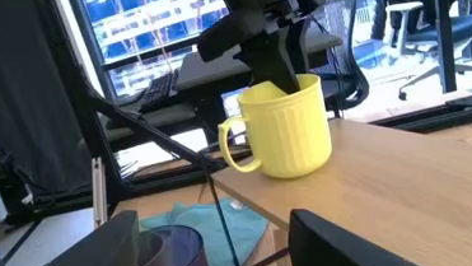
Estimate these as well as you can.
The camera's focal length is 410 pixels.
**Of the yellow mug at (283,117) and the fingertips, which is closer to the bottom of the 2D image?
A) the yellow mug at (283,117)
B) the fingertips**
B) the fingertips

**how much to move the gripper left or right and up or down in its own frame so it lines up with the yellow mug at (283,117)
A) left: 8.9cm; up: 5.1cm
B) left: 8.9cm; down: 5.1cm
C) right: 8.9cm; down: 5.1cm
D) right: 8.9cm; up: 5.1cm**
C) right: 8.9cm; down: 5.1cm

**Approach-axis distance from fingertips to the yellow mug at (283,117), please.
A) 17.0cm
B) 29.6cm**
B) 29.6cm

